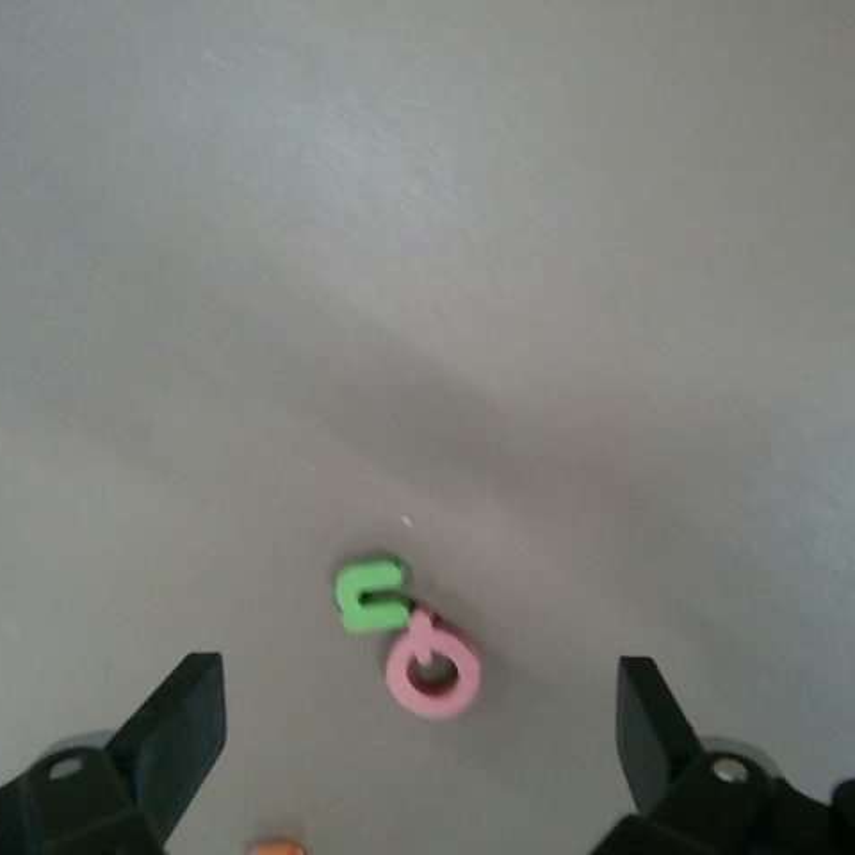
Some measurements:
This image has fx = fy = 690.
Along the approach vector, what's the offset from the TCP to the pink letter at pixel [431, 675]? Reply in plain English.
The forward offset of the pink letter at pixel [431, 675] from the gripper's fingertips along the approach axis is 8.1 cm.
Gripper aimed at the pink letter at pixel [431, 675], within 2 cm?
nope
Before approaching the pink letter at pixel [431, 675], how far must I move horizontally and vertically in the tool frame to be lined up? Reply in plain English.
The in-plane displacement from the gripper axis to the pink letter at pixel [431, 675] amounts to 0.1 cm left and 3.2 cm down.
